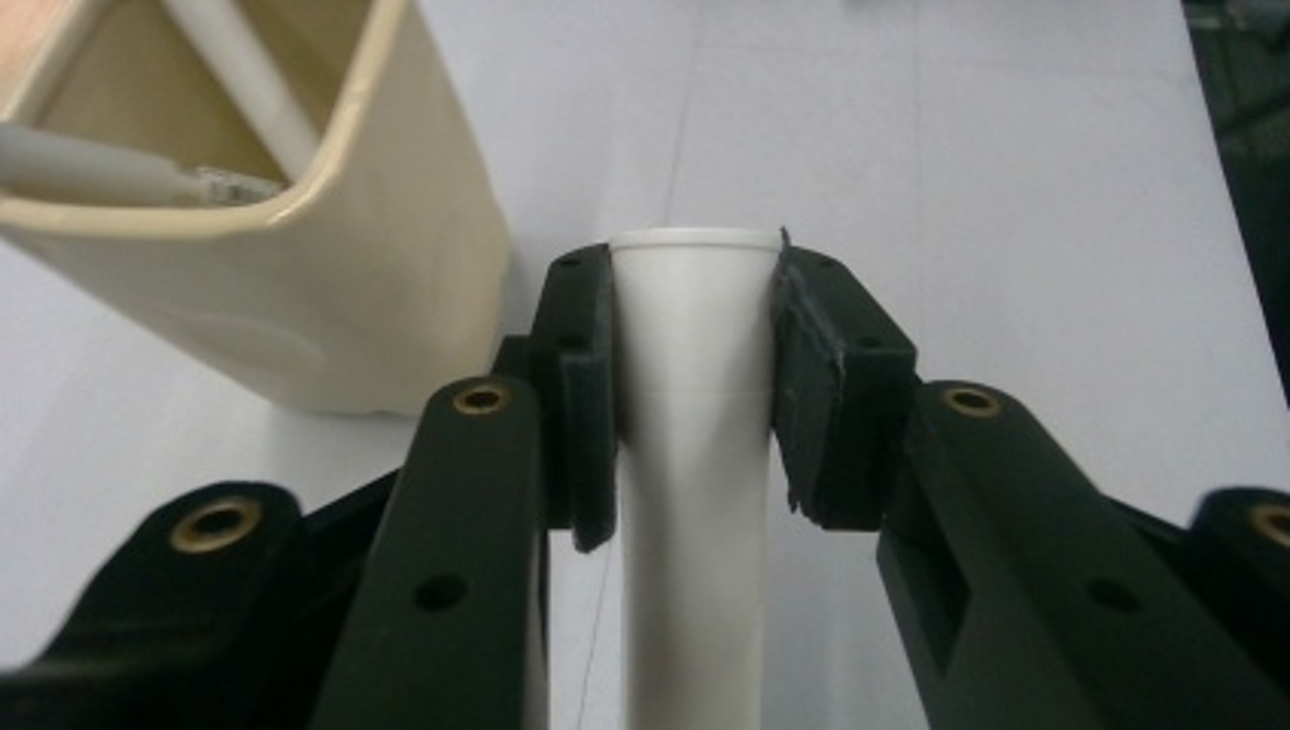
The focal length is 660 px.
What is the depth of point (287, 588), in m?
0.06
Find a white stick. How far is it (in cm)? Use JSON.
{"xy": [217, 28], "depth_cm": 15.3}
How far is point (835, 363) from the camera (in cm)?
8.1
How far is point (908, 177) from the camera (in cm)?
24.7
